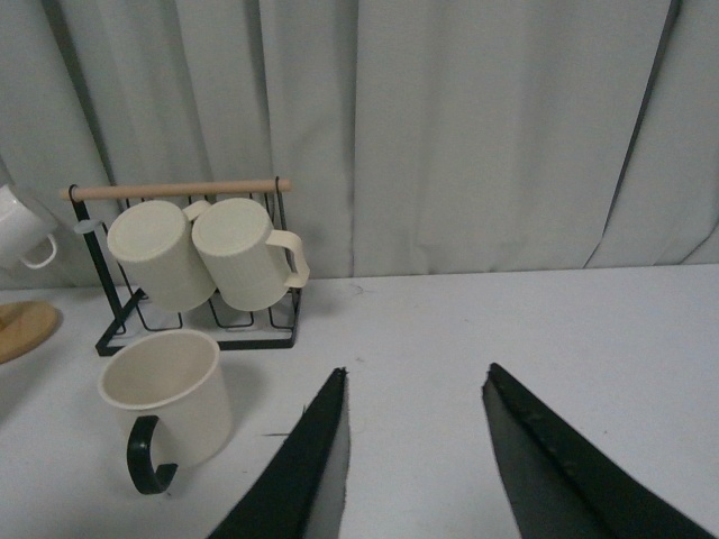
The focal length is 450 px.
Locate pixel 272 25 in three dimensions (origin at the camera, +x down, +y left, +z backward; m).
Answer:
(-0.239, 0.084, -0.425)

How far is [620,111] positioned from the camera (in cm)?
48.9

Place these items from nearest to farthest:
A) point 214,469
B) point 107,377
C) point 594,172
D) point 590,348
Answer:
1. point 107,377
2. point 214,469
3. point 590,348
4. point 594,172

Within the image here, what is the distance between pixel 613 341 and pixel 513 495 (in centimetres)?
49.7

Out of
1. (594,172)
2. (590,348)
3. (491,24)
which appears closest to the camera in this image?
(491,24)

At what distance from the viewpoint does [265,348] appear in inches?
20.07

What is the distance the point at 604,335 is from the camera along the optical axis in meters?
0.519

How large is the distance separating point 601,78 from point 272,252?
0.390 m

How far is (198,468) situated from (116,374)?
0.104 metres

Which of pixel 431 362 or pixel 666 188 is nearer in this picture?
pixel 431 362

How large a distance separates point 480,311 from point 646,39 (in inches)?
13.21

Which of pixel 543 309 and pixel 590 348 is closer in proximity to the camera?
pixel 590 348

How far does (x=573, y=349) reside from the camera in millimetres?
498

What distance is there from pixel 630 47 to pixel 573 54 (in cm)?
5.6

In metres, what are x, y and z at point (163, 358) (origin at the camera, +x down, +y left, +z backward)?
(0.076, 0.179, -0.405)

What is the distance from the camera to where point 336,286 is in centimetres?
62.0

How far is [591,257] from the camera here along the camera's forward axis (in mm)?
626

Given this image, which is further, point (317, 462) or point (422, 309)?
point (422, 309)

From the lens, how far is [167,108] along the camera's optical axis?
48.2cm

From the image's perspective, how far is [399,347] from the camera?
0.508 meters

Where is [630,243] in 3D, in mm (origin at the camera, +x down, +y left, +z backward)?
(-44, -372, -609)

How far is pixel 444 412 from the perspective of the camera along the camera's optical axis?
42.5 cm

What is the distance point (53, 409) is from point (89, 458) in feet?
0.294
